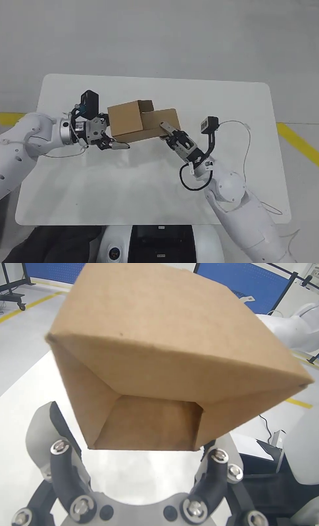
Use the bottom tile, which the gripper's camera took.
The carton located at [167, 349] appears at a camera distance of 0.04 meters.
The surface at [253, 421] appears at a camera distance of 1.50 meters.
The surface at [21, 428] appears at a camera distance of 0.27 meters.
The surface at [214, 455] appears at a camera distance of 0.08 meters.
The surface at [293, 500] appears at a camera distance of 0.54 meters.
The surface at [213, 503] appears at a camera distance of 0.06 meters.
